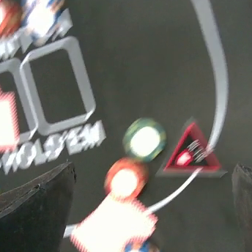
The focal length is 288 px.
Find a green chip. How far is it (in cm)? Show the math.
Pixel: (143, 140)
Edge pixels: (128, 156), (160, 123)
Apparent size = sqrt((160 - 128)**2 + (156 - 123)**2) = 46 px
Physical size ~ 5.1 cm
Depth = focal length * physical size / apparent size = 288 * 5.1 / 46 = 31.9 cm
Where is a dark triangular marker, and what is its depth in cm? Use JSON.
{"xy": [192, 152], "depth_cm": 30.7}
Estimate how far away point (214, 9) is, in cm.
29.5
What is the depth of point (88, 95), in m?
0.333
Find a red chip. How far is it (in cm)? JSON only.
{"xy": [126, 178], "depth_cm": 30.9}
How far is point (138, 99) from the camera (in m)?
0.321
